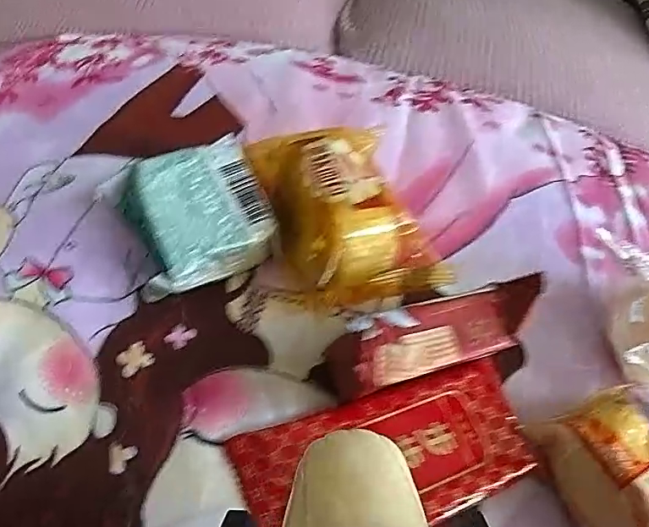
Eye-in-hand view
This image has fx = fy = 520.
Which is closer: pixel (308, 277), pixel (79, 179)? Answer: Pixel (308, 277).
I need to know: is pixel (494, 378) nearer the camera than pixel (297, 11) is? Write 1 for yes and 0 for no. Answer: 1
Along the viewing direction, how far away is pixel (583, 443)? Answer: 16.9 cm.
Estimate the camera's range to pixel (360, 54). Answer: 44.5 cm.
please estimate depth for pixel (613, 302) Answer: 22.7 cm.
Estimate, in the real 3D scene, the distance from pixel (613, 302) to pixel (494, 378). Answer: 8.0 cm.
